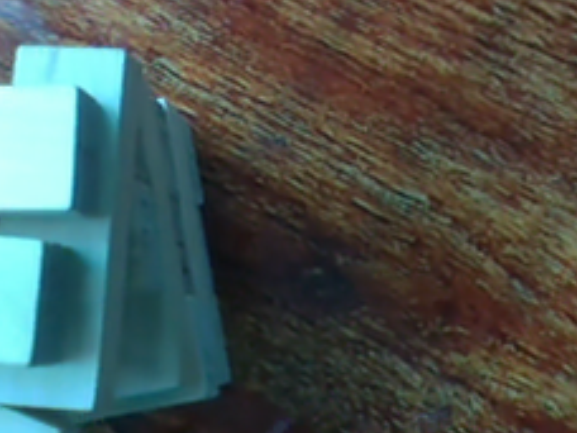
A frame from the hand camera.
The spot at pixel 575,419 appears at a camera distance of 0.304 m.
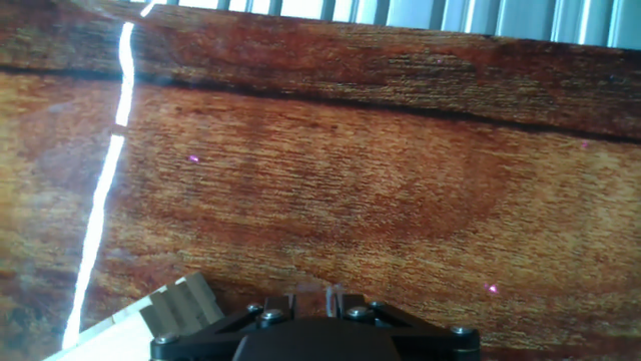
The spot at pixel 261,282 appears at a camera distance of 0.335 m.
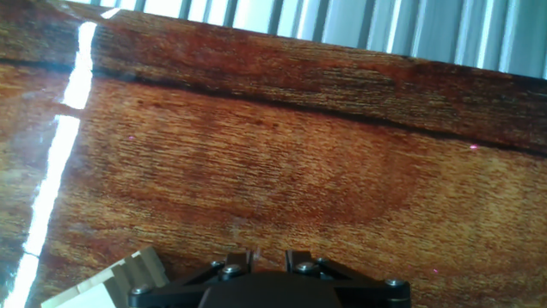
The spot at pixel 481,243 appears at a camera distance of 0.328 m.
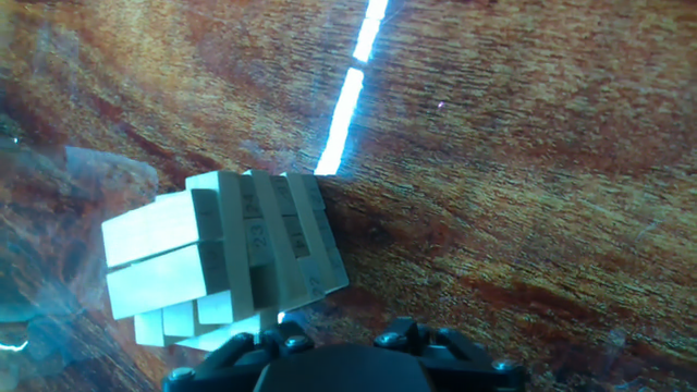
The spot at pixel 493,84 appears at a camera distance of 0.259 m.
